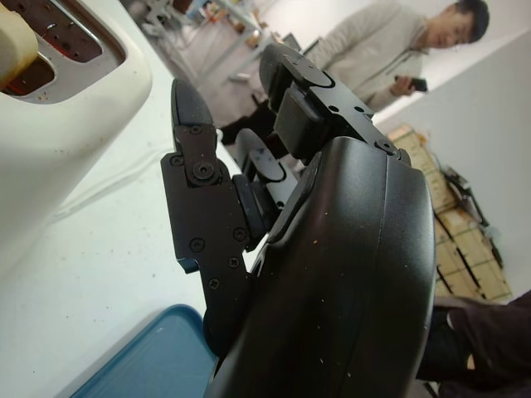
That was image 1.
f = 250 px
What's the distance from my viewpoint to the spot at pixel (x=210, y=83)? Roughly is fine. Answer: It's roughly 2.3 m from the lens.
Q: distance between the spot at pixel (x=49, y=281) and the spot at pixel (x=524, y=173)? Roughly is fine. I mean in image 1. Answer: About 3.3 m.
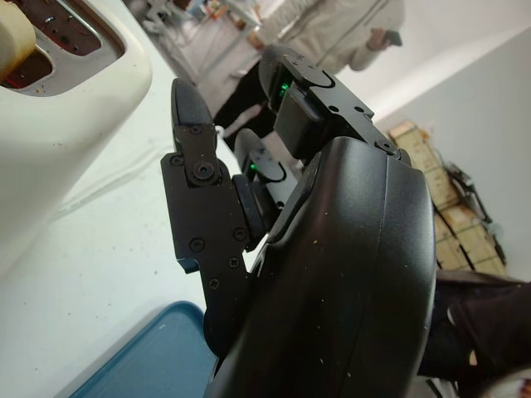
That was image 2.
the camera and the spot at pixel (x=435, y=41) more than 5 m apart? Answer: no
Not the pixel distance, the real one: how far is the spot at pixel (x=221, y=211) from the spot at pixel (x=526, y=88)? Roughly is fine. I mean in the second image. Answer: About 3.3 m, straight-line.
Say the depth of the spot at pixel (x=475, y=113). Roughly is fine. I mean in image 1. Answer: About 2.3 m.
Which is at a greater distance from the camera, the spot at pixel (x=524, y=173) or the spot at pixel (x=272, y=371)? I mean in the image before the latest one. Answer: The farther one is the spot at pixel (x=524, y=173).
